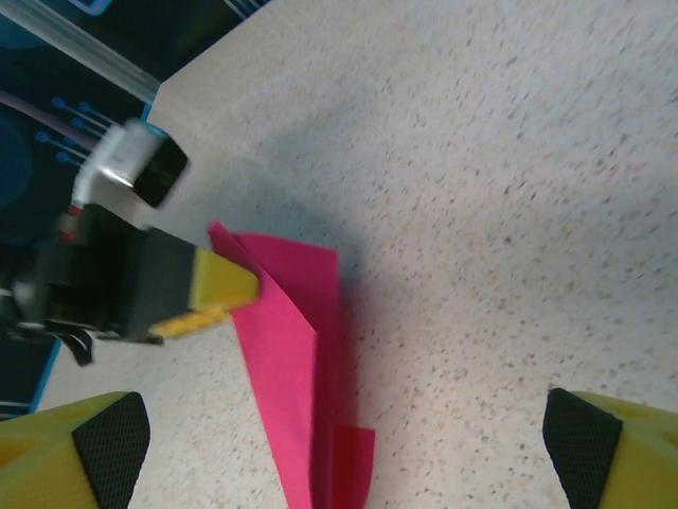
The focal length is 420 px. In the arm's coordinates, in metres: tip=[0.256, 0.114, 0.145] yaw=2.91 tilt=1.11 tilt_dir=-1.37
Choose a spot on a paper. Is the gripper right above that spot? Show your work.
Paper: pixel (290, 338)
Where the gripper would land: (544, 445)
Gap right in the image: about -0.103 m
Gap up in the image: about 0.056 m
Image right, in the arm's axes = (cos(yaw), sin(yaw)) = (cos(2.91), sin(2.91)) = (-0.973, 0.230)
Image up, in the arm's axes = (-sin(yaw), cos(yaw)) = (-0.230, -0.973)
Move = gap right * image right + gap up * image up = -0.103 * (-0.973, 0.230) + 0.056 * (-0.230, -0.973) = (0.087, -0.078) m
New position = tip + move = (0.256, 0.114) + (0.087, -0.078) = (0.343, 0.036) m
Distance to move = sqrt(0.087^2 + (-0.078)^2) = 0.117 m
Lined up (within 0.02 m)? 0.117 >= 0.02, so no
